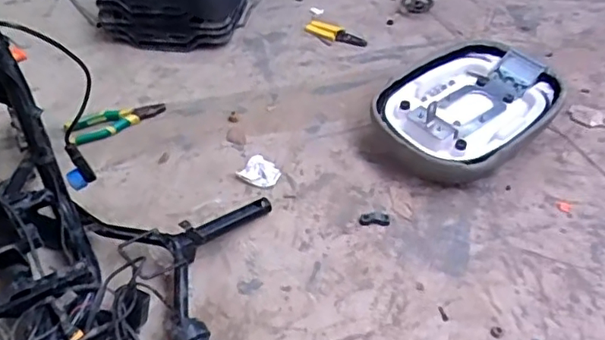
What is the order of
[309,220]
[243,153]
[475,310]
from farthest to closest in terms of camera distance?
[243,153]
[309,220]
[475,310]

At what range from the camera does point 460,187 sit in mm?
1070

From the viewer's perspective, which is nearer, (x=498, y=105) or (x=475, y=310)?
(x=475, y=310)

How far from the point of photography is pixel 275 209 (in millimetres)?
1018

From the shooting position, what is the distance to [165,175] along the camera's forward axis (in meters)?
1.097

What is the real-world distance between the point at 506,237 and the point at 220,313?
1.640 feet

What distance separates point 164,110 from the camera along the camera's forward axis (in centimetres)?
120.2

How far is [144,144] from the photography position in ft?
3.722

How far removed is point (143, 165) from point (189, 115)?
0.156m

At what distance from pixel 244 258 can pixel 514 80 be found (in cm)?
69.9

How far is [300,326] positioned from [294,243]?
154 millimetres

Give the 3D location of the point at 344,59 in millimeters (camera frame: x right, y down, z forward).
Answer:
(99, -262, 1366)

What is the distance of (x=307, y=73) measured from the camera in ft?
4.400

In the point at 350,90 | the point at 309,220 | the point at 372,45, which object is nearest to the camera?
the point at 309,220

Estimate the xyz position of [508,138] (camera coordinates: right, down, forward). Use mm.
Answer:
(376, -58, 1056)

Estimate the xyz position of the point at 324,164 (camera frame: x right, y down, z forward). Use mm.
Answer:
(42, -11, 1101)

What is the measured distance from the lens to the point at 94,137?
3.754 feet

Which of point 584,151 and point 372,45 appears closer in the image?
point 584,151

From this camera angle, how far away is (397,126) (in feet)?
3.648

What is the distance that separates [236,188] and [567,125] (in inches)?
28.07

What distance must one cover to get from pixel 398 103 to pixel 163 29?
1.882ft

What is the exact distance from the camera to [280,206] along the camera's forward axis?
102.6cm
